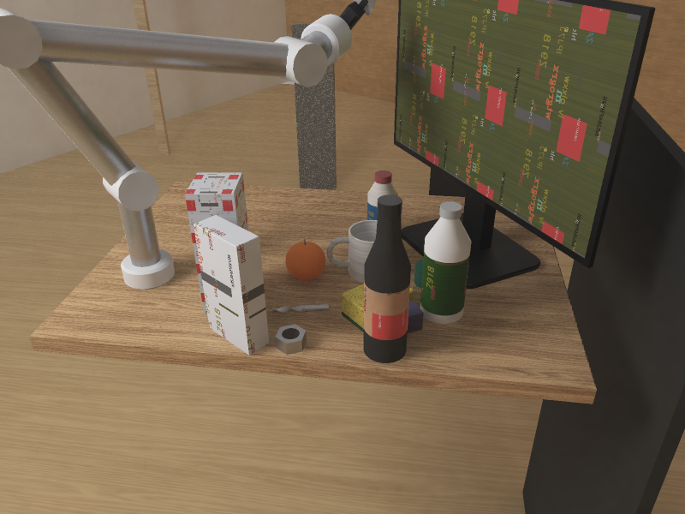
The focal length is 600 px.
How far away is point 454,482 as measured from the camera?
1741 millimetres

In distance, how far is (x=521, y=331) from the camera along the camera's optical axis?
871 mm

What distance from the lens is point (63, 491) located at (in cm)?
173.0

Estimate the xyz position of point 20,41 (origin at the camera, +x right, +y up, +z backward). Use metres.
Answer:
(-0.389, 0.260, -0.723)

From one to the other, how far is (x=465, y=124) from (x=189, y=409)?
1437 mm

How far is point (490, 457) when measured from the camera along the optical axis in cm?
181.7

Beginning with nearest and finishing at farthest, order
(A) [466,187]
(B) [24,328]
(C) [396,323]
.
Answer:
(C) [396,323] < (A) [466,187] < (B) [24,328]

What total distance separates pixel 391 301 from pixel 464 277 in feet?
0.50

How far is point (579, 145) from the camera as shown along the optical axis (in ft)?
2.54

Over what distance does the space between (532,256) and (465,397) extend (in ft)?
3.66

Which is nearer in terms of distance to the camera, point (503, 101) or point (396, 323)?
point (396, 323)

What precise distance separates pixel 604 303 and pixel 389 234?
1.801 feet

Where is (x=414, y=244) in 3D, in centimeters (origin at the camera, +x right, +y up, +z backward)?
(13.0, 2.2, -107.2)

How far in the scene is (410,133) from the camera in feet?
3.77

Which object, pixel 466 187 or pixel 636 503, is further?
pixel 466 187

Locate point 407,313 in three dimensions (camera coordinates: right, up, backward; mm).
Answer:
(86, -75, -793)

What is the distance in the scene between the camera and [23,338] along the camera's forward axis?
91.80 inches

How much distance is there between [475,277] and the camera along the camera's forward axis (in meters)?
0.98

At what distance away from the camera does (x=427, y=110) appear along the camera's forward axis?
107.8 cm

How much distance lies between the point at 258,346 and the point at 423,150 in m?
0.51

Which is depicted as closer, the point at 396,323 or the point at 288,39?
the point at 396,323

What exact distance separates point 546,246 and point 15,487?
5.346 ft

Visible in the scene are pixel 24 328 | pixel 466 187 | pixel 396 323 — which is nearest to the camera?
pixel 396 323
